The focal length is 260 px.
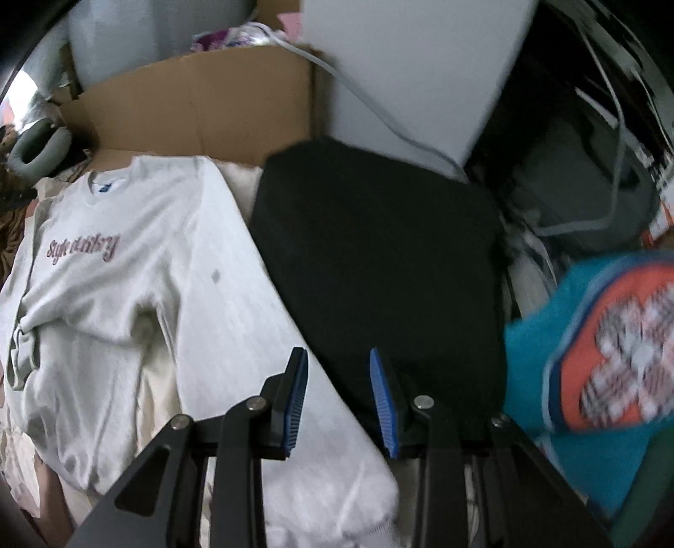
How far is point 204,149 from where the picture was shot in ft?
1.329

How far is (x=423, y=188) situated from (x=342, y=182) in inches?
3.72

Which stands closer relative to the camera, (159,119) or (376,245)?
(376,245)

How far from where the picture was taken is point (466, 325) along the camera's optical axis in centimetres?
21.5

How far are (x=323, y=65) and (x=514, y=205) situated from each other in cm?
43.6

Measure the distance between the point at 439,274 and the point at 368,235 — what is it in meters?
0.077

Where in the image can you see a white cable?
[379,114]

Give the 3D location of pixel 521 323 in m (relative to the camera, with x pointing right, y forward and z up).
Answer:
(0.199, 0.232, -0.039)

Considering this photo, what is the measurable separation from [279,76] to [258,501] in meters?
0.392

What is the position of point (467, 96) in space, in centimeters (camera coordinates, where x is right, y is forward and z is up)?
(15.3, 21.8, 22.8)

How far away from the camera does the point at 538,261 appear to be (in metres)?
0.371

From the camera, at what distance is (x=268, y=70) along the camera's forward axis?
24.5 cm

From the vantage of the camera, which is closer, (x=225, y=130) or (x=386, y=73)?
(x=386, y=73)

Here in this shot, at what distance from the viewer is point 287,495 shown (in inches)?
6.56

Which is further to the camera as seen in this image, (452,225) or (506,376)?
(452,225)

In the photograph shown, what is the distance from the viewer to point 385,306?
221 millimetres

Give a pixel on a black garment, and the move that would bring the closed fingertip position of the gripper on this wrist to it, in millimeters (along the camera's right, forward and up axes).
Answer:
(379, 253), offset (36, 108, 68)

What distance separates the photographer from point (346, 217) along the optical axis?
249 mm

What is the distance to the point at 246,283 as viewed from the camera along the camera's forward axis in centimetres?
23.8
